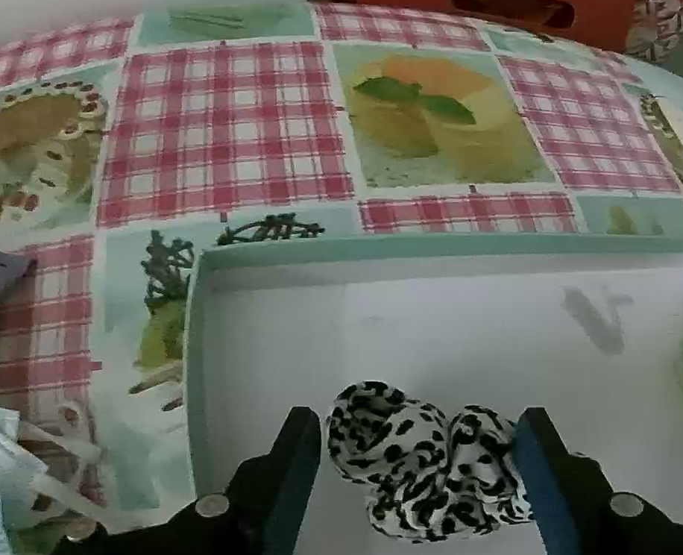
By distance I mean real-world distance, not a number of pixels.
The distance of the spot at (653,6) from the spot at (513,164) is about 0.470 meters.
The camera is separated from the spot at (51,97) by 0.216 meters.
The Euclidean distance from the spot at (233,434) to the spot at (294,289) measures 0.061 meters.
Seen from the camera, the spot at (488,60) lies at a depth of 0.279 meters.
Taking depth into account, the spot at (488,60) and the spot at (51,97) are 0.281 meters apart.
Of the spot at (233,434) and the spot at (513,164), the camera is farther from the spot at (513,164).
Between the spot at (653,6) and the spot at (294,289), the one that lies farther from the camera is the spot at (653,6).
